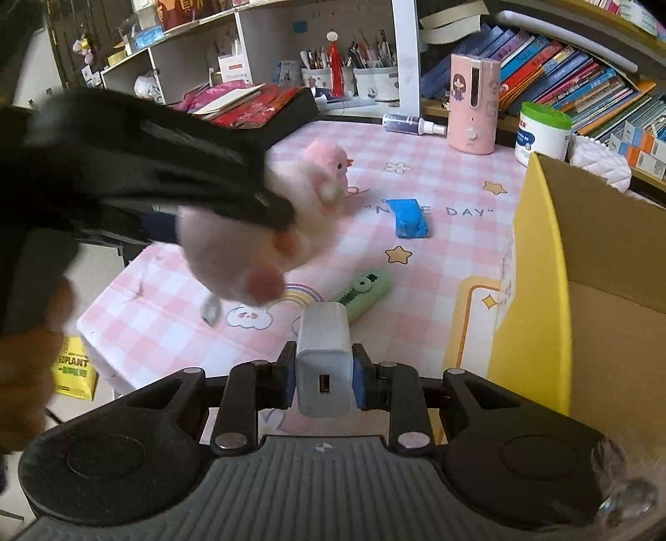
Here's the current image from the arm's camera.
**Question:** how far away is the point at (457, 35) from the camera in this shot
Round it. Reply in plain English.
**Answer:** The estimated depth of the point at (457, 35) from the camera is 40 cm.

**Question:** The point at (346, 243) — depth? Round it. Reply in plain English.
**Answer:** Looking through the camera, the point at (346, 243) is about 31 cm away.

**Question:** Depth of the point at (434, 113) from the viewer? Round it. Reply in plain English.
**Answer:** The z-distance from the camera to the point at (434, 113) is 51 cm.

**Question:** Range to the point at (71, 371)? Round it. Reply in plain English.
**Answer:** The range from the camera to the point at (71, 371) is 103 cm.

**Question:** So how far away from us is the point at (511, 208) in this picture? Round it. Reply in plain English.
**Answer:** The point at (511, 208) is at a depth of 33 cm.

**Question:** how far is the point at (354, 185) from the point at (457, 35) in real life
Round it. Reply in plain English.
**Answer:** The 3D distance between the point at (457, 35) and the point at (354, 185) comes to 38 cm.

